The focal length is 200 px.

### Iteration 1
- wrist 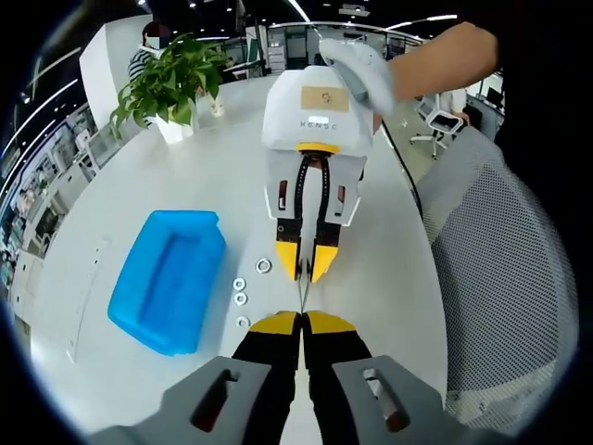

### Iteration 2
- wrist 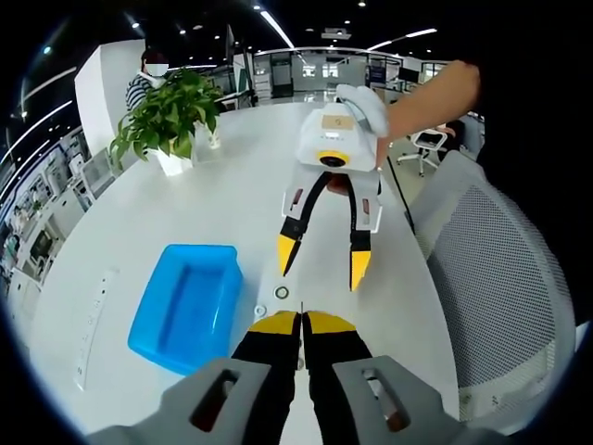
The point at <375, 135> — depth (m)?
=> About 0.157m.
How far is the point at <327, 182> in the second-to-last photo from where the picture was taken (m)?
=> About 0.164m.
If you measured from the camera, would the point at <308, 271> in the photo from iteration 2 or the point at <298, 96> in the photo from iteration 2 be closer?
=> The point at <308, 271> in the photo from iteration 2.
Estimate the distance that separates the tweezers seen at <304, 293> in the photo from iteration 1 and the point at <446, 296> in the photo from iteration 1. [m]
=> About 0.197m.
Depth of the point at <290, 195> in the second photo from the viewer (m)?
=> About 0.216m.
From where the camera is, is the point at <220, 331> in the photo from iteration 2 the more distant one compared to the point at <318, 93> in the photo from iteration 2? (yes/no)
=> No.
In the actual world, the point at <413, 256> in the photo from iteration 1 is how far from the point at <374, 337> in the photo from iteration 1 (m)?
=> About 0.116m.
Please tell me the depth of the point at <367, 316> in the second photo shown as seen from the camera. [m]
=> About 0.209m.
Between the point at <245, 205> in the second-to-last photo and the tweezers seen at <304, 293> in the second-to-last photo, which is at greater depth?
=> The point at <245, 205> in the second-to-last photo.
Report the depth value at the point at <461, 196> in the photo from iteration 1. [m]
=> About 0.200m.
